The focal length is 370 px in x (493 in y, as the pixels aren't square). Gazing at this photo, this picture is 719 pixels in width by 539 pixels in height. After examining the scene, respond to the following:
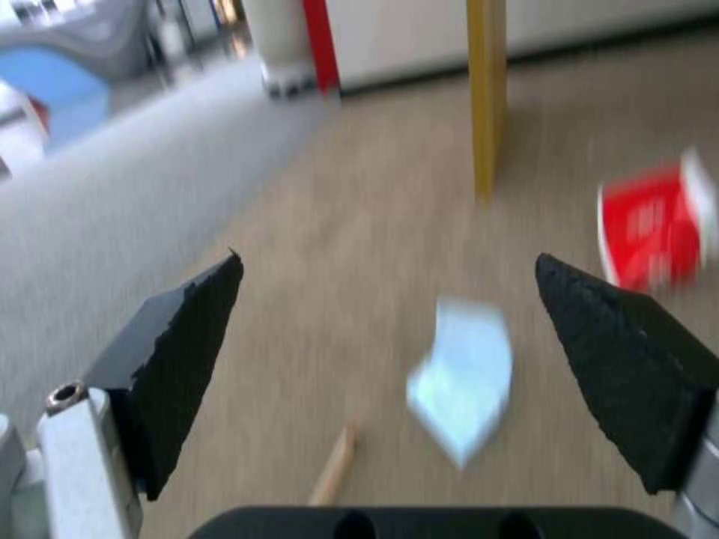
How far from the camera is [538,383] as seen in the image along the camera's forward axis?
354mm

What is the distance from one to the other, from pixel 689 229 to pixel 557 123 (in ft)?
1.376

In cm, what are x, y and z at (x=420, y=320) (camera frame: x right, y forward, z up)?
(7.2, 44.9, -5.1)

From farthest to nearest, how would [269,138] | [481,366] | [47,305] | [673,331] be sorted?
[269,138] → [47,305] → [481,366] → [673,331]

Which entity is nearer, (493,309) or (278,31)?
(493,309)

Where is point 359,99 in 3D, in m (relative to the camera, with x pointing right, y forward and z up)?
(-0.006, 1.203, 0.408)

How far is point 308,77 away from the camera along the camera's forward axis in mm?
1542

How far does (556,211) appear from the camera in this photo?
1.741ft

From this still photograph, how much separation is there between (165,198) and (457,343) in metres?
0.884

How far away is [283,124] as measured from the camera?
1.191 metres

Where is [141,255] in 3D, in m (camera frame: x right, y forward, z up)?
(-0.463, 0.767, 0.015)

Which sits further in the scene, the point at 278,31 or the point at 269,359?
the point at 278,31

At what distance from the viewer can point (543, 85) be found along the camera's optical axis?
35.43 inches

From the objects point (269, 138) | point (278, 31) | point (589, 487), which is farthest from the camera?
point (278, 31)

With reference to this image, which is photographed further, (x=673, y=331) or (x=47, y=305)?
(x=47, y=305)

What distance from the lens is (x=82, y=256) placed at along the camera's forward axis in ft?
2.775

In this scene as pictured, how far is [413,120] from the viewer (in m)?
0.944

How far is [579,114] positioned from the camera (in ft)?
2.431

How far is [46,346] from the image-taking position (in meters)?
0.618

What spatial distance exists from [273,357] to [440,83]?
892mm

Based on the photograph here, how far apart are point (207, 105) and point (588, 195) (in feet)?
5.399

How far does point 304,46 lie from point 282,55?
0.344 feet

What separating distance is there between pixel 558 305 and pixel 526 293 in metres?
0.355
